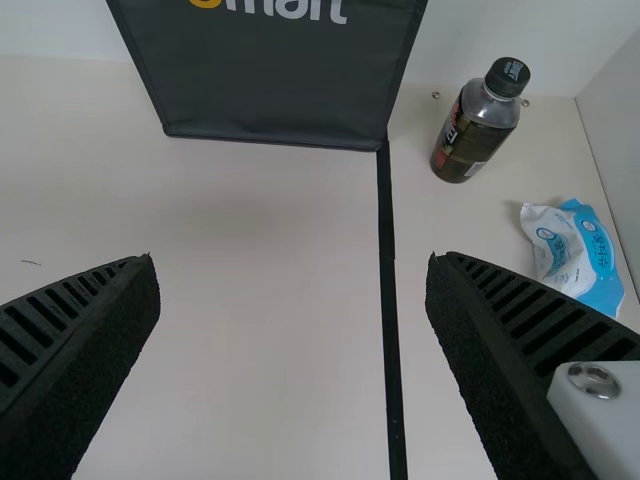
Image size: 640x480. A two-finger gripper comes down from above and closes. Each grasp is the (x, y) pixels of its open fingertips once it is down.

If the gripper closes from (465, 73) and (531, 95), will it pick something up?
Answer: Yes

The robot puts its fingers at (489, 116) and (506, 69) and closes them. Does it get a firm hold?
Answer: Yes

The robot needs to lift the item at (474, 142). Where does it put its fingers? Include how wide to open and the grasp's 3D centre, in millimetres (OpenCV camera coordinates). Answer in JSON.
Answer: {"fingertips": [[466, 70], [534, 105]], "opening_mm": 80, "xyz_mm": [193, -164, 419]}

